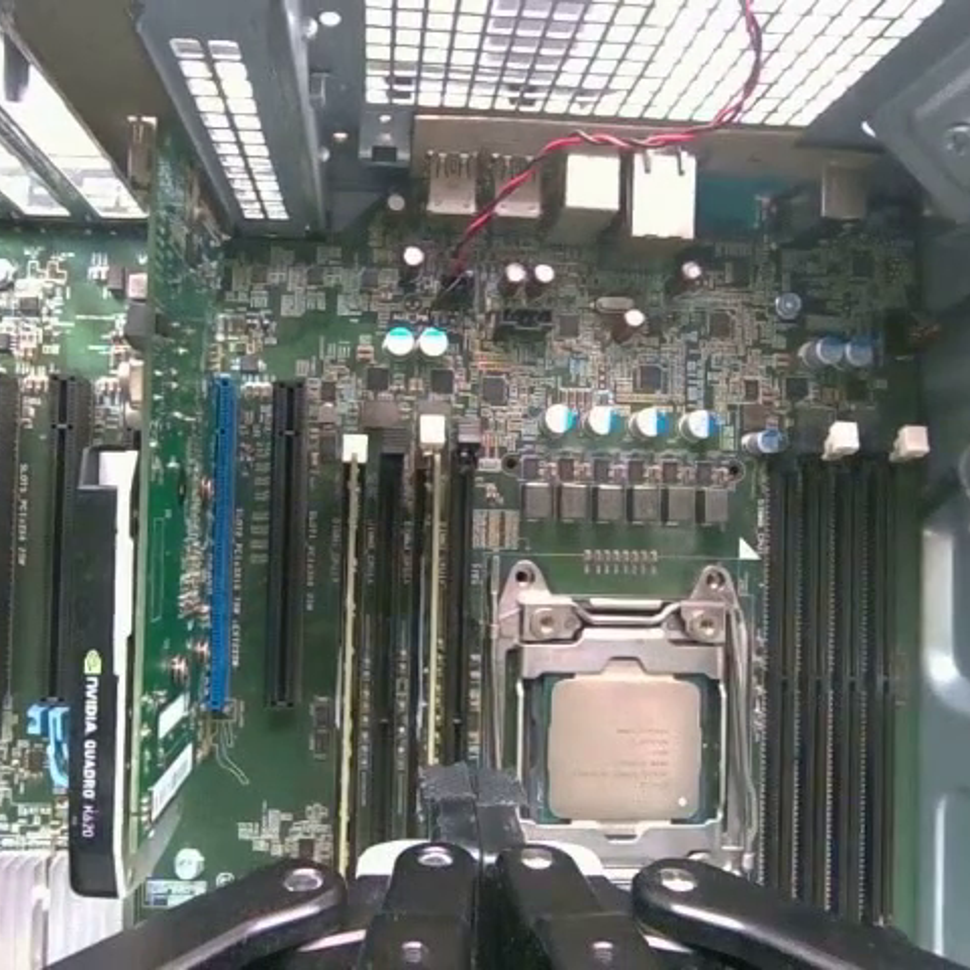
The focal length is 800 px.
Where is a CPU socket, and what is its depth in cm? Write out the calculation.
Location: (623, 746)
Edge pixels: (619, 596), (626, 875)
Size in pixels = sqrt((626 - 619)^2 + (875 - 596)^2) = 279 px
True size: about 7.9 cm
Depth = focal length * true size / size in pixels = 800 * 7.9 / 279 = 22.7 cm
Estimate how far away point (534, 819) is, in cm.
22.5
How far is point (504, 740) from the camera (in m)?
0.228
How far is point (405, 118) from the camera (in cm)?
19.9
